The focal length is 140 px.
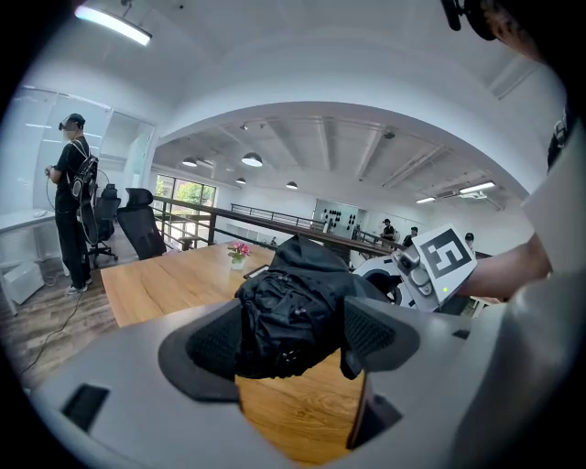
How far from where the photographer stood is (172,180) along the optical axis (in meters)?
4.202

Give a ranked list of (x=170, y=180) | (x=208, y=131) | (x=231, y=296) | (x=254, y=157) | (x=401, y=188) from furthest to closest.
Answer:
1. (x=401, y=188)
2. (x=170, y=180)
3. (x=208, y=131)
4. (x=254, y=157)
5. (x=231, y=296)

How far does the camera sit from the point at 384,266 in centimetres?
19.1

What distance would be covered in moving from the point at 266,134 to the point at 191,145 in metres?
3.086

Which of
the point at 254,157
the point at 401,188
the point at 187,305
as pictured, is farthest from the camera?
the point at 401,188

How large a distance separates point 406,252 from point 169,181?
21.683 ft

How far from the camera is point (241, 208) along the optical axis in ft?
22.171

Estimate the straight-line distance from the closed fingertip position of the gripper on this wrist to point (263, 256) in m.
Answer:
0.880

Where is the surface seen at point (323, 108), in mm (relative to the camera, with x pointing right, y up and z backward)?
(288, 1184, -1036)

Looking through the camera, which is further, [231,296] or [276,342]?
[231,296]

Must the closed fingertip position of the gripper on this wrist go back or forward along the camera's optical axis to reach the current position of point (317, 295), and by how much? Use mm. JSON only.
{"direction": "back", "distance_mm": 21}

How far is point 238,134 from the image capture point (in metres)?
3.748

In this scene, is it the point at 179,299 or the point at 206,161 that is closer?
the point at 179,299

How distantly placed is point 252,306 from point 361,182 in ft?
20.288

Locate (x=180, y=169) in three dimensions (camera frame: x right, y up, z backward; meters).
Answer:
(-4.338, 2.422, -4.177)

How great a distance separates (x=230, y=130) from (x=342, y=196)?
4798 millimetres

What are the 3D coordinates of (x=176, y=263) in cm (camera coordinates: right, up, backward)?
(-57.1, -15.0, -54.7)

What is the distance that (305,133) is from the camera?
364.9 cm

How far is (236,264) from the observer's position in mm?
638

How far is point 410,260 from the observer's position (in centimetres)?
15.1

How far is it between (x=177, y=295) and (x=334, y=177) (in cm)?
603.2

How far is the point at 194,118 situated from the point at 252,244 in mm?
2083

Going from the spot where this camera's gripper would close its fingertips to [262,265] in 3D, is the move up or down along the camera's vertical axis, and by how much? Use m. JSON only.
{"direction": "down", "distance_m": 0.140}

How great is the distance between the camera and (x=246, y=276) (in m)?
0.619

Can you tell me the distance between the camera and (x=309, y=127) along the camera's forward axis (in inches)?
132.03

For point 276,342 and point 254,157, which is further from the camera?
point 254,157

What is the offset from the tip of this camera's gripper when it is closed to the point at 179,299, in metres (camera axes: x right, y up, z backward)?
(-0.390, -0.169, -0.246)
